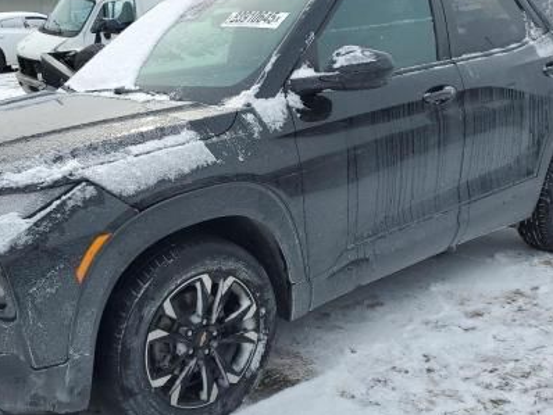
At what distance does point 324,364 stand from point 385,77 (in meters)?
1.34

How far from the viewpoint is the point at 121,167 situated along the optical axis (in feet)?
7.50

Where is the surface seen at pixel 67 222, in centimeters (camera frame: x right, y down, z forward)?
(-66, 5, 212)

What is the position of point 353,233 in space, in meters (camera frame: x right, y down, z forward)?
(0.34, 0.12, 3.03)

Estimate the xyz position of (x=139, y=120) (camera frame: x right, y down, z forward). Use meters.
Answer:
(-0.53, -0.34, 2.61)

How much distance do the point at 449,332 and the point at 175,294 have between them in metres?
1.60

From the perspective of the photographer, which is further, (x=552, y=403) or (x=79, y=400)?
(x=552, y=403)

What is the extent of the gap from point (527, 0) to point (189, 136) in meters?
2.54

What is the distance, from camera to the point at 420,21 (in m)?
3.42

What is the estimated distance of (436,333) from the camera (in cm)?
344

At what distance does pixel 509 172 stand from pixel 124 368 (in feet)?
7.95

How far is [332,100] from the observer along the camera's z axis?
2.89 metres

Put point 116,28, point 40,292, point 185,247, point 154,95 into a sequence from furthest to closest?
1. point 116,28
2. point 154,95
3. point 185,247
4. point 40,292

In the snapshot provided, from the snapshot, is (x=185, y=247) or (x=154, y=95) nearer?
(x=185, y=247)

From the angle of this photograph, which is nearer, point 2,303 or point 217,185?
point 2,303

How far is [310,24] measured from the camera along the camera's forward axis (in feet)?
9.69

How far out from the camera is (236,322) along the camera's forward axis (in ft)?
8.86

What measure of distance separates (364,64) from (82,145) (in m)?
1.15

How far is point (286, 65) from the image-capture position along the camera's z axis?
2837 mm

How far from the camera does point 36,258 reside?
2.08 m

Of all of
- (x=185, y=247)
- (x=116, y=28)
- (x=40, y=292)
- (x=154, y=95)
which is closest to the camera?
(x=40, y=292)

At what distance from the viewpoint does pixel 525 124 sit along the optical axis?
3830 millimetres

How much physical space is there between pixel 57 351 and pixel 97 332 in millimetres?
187
